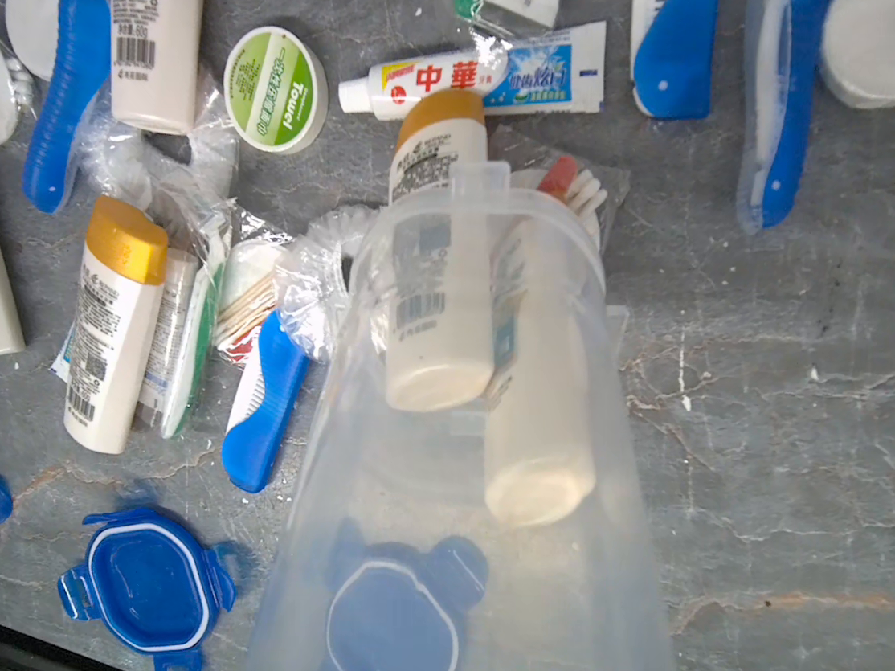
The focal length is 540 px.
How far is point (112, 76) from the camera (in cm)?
23.1
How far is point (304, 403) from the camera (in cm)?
27.3
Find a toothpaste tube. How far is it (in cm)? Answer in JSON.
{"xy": [541, 74], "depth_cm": 21.1}
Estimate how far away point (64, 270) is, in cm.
29.0
